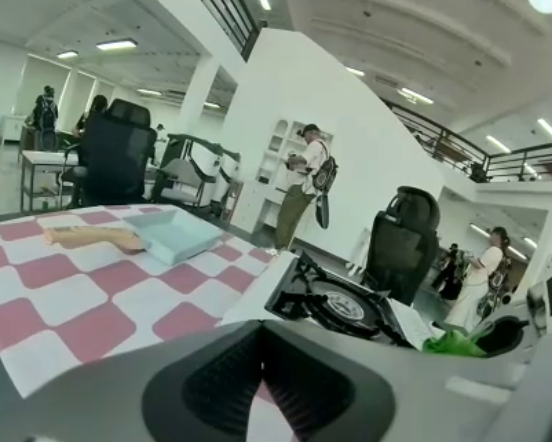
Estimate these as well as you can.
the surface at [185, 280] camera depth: 13.2 inches
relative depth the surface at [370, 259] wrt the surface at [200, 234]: 24.1 inches
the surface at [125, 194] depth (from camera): 52.8 inches
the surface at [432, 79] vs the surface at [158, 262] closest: The surface at [158, 262]
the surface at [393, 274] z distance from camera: 35.0 inches
